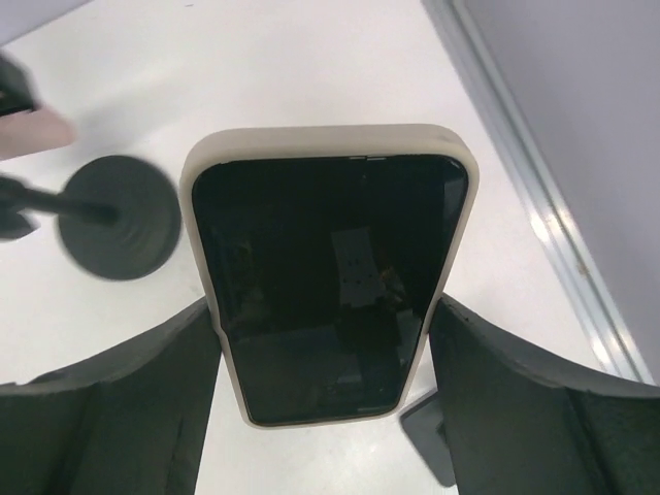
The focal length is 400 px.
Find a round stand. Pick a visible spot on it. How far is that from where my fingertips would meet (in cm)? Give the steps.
Where the fingertips would meet: at (327, 300), depth ≈ 14.9 cm
Round stand: at (127, 250), depth ≈ 35.2 cm
Ahead = object depth - fingertip depth = 35.2 - 14.9 = 20.3 cm
Right of the fingertips ≈ -17.8 cm
Down from the fingertips ≈ -2.0 cm
Straight-line distance = √(ahead² + right² + down²) = √(20.3² + (-17.8)² + (-2.0)²) = 27.1 cm
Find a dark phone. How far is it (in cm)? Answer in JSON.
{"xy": [326, 250], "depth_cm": 11.5}
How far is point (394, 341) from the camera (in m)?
0.146
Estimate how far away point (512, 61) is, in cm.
36.5
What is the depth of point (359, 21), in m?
0.361
